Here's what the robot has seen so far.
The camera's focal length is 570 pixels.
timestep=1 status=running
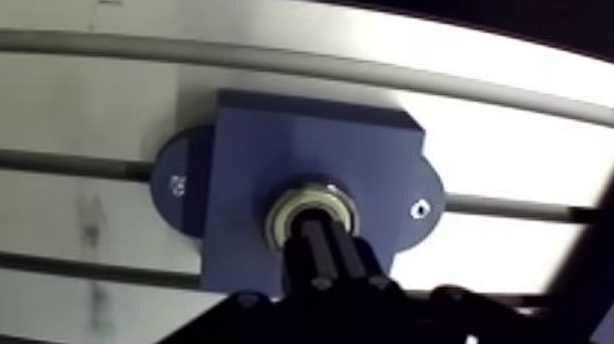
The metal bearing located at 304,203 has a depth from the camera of 7.8 inches.
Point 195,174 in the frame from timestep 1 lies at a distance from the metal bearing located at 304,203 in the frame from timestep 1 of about 1.8 inches.
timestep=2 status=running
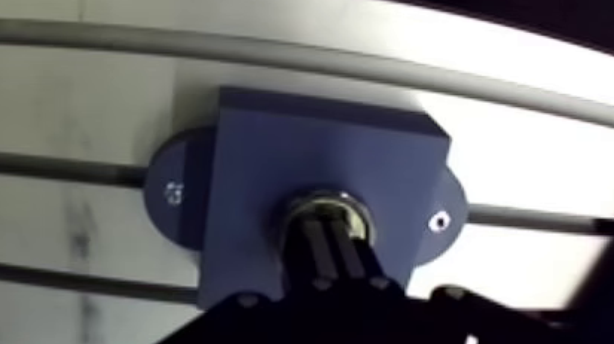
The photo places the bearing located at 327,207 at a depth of 7.1 inches.
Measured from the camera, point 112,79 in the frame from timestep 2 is 7.2 inches away.
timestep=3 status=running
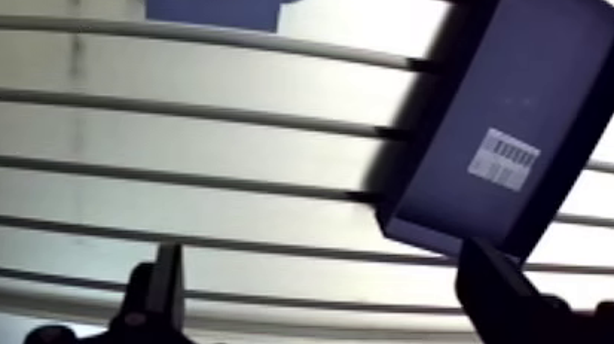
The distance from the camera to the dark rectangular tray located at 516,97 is 14.8 inches.
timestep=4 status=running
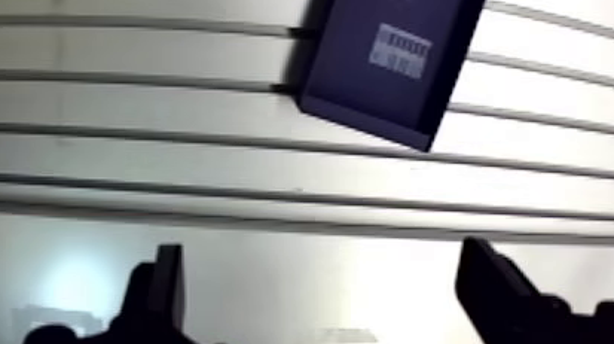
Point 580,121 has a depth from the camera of 21.8 inches.
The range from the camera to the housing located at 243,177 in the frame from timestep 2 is 7.0 inches.
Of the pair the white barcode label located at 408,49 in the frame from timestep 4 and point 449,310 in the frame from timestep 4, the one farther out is point 449,310 in the frame from timestep 4.
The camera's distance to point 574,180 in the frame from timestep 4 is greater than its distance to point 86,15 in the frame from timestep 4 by 5.0 inches.
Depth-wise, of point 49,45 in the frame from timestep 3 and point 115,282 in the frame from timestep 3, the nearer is point 49,45 in the frame from timestep 3.
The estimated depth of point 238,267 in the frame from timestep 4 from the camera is 21.2 inches.
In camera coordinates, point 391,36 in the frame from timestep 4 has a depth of 19.1 inches.
